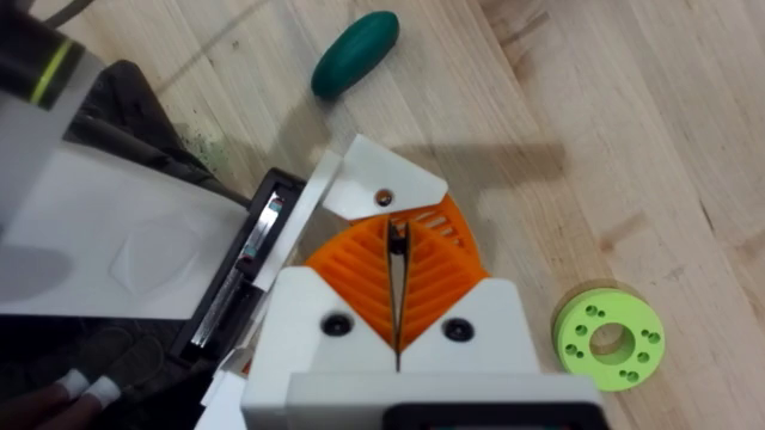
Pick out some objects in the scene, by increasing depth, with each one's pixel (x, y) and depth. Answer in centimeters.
1. dark green oval object: [367, 41]; 32.6 cm
2. lime green ring: [640, 351]; 35.8 cm

